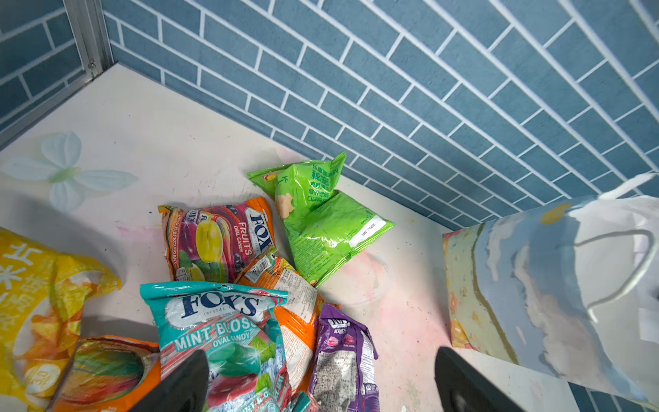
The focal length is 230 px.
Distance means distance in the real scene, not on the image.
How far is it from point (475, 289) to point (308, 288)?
10.94 inches

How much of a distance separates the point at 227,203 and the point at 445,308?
471mm

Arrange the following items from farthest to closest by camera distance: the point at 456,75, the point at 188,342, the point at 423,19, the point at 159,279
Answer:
1. the point at 456,75
2. the point at 423,19
3. the point at 159,279
4. the point at 188,342

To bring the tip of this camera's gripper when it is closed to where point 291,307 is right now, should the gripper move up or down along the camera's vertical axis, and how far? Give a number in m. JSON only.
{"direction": "down", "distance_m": 0.049}

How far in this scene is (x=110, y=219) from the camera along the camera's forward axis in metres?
0.28

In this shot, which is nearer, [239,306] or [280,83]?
[239,306]

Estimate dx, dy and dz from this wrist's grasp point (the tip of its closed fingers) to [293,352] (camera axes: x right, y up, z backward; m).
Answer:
(-0.032, -0.090, -0.169)

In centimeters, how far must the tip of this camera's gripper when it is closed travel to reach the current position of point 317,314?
21.4

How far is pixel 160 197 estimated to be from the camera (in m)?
0.32

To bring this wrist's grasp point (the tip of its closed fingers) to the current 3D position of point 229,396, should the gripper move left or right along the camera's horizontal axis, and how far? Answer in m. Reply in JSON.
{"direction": "left", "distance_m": 0.076}

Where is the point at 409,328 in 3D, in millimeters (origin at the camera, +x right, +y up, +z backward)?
(157, -180, -414)

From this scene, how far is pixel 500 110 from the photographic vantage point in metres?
0.41

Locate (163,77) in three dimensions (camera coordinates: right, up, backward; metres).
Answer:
(-0.293, 0.249, -0.427)

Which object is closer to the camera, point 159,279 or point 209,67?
point 159,279

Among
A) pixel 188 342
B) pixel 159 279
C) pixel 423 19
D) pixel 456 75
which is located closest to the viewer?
pixel 188 342

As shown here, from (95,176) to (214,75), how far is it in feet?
0.81

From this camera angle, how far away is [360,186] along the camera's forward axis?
0.53 m

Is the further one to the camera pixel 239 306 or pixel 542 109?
pixel 542 109

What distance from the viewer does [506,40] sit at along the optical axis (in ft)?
1.11

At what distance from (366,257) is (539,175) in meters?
0.43

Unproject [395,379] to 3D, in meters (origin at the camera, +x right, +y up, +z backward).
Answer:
(0.113, -0.228, -0.354)

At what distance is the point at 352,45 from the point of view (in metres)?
0.36

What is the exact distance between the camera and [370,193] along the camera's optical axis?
54.0cm

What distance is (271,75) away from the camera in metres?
0.41

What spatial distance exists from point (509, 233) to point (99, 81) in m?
0.65

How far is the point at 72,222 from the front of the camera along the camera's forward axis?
0.845 ft

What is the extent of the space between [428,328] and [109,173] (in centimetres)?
55.3
